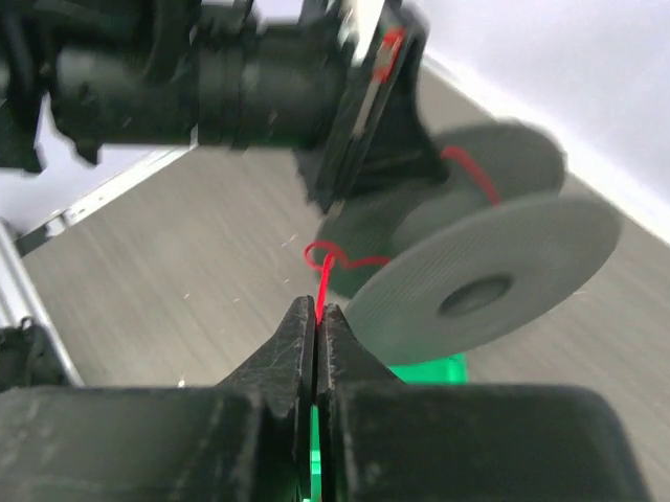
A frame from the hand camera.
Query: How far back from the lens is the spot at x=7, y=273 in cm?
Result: Approximately 65.3 cm
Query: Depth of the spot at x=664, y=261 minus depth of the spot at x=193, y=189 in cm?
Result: Approximately -11.3 cm
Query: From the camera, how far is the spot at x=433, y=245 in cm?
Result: Approximately 23.5 cm
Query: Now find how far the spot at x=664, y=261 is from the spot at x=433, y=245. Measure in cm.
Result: Approximately 51.1 cm
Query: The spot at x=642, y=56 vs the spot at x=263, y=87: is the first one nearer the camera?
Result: No
